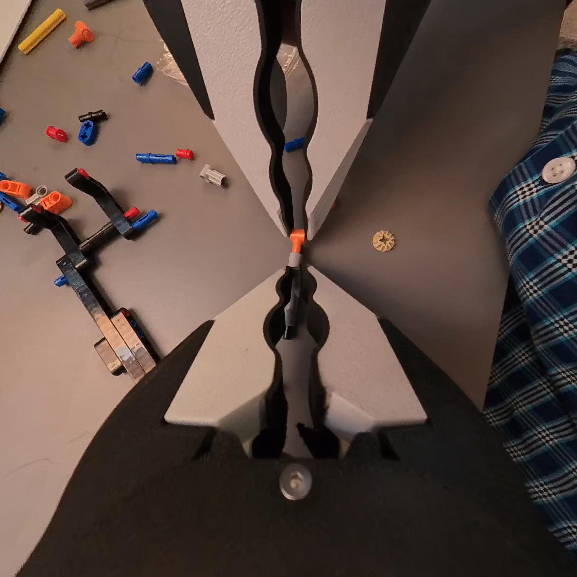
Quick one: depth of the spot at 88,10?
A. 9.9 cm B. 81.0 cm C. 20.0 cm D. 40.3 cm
C. 20.0 cm
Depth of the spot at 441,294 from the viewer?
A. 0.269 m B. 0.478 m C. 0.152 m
C. 0.152 m
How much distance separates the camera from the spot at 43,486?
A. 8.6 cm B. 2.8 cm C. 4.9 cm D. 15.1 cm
D. 15.1 cm
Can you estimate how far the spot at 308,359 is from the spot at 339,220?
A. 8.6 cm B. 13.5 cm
A. 8.6 cm
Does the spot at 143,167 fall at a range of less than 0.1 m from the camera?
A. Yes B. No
B. No
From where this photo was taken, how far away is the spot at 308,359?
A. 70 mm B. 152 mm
B. 152 mm
